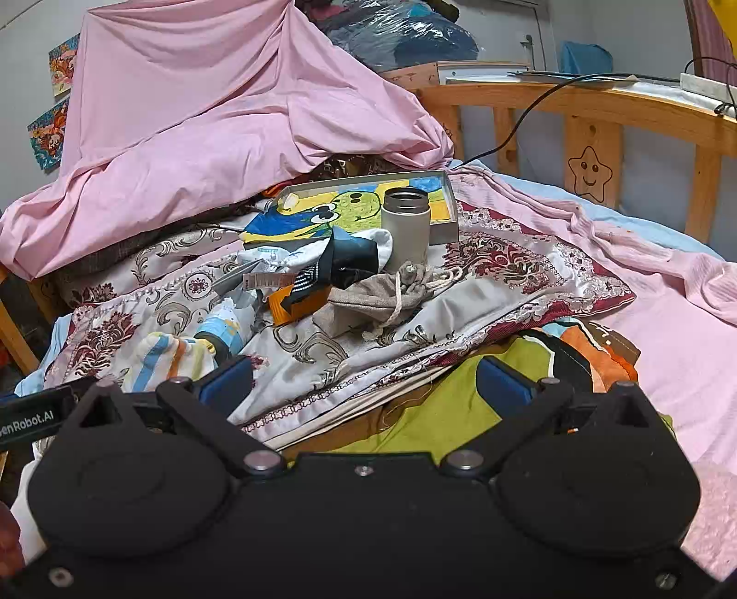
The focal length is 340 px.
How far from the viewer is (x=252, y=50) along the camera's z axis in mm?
1147

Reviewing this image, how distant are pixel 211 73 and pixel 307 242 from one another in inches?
46.09

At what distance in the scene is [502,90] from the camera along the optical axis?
0.605 meters

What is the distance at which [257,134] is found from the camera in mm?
721

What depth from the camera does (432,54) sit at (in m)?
0.987

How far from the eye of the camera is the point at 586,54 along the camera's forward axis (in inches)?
70.72

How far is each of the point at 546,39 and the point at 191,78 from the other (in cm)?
237.3

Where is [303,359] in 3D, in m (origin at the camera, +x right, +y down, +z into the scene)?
(-0.053, 0.060, 0.274)

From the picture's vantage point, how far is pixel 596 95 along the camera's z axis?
0.416 m

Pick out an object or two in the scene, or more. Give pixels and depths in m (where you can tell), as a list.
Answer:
- grey flask [406, 227]: 0.394 m
- black cable [519, 122]
- cartoon drawing [369, 202]: 0.642 m
- pouch [383, 299]: 0.281 m

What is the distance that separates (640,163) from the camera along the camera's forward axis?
41.1 centimetres

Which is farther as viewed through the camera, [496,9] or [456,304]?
[496,9]

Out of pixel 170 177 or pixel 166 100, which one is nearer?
pixel 170 177

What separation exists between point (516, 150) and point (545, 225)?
0.326m

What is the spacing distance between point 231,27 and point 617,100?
1450 mm

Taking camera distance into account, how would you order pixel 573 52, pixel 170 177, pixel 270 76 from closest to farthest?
pixel 170 177 → pixel 270 76 → pixel 573 52

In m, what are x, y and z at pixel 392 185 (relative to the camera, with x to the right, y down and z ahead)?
(0.053, -0.217, 0.702)

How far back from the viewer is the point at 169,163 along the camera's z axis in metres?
0.618
